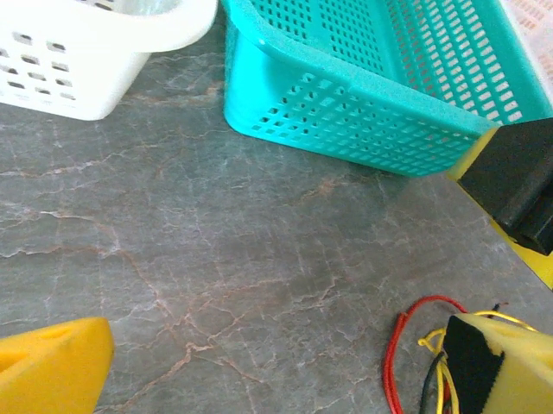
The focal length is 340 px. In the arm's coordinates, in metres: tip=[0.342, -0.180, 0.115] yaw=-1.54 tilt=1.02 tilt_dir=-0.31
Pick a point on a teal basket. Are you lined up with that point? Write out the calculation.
Teal basket: at (390, 85)
Where the gripper would land if lowered straight down: (183, 357)
Error right in the picture ~ 0.061 m
Error up in the picture ~ 0.118 m
Picture right, in the arm's axes = (cos(yaw), sin(yaw)) = (cos(-1.54), sin(-1.54)) = (0.031, -1.000)
Picture up, in the arm's axes = (-sin(yaw), cos(yaw)) = (1.000, 0.031)
Move = error right * picture right + error up * picture up = 0.061 * (0.031, -1.000) + 0.118 * (1.000, 0.031) = (0.120, -0.057) m
Goal = tip + move = (0.342, -0.180) + (0.120, -0.057) = (0.462, -0.237) m
Length of the move = sqrt(0.120**2 + (-0.057)**2) = 0.133 m
Lined up (within 0.02 m)? 0.133 >= 0.02, so no
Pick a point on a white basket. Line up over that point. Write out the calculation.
White basket: at (72, 55)
Where the gripper would land if lowered straight down: (183, 357)
Error right in the picture ~ -0.075 m
Error up in the picture ~ 0.100 m
Picture right, in the arm's axes = (cos(yaw), sin(yaw)) = (cos(-1.54), sin(-1.54)) = (0.031, -1.000)
Picture up, in the arm's axes = (-sin(yaw), cos(yaw)) = (1.000, 0.031)
Move = error right * picture right + error up * picture up = -0.075 * (0.031, -1.000) + 0.100 * (1.000, 0.031) = (0.098, 0.078) m
Goal = tip + move = (0.342, -0.180) + (0.098, 0.078) = (0.440, -0.102) m
Length of the move = sqrt(0.098**2 + 0.078**2) = 0.125 m
Already lined up (within 0.02 m)? 0.125 >= 0.02, so no
